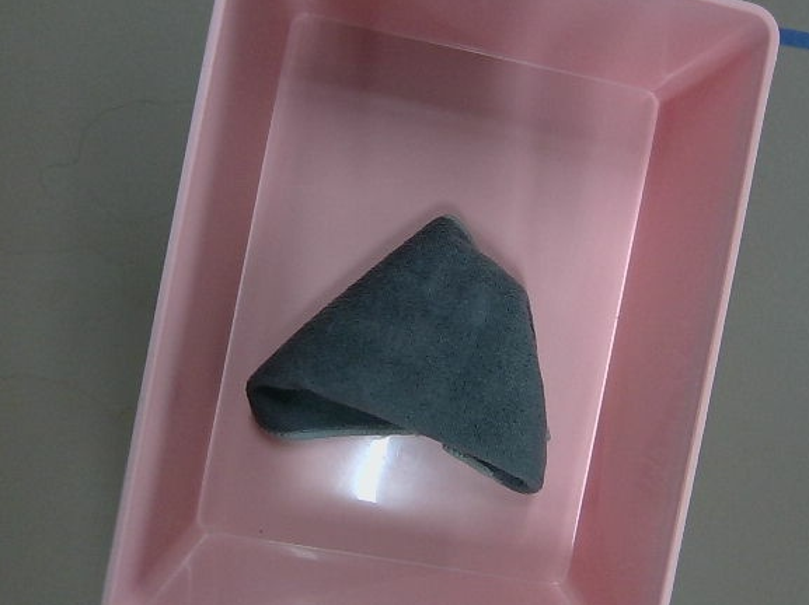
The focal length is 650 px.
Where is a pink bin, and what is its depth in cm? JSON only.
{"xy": [572, 107], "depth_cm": 38.9}
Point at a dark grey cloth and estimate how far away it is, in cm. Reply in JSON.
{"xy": [424, 349], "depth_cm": 35.5}
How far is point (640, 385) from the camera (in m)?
0.356
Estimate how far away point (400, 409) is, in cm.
34.5
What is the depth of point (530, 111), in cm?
38.7
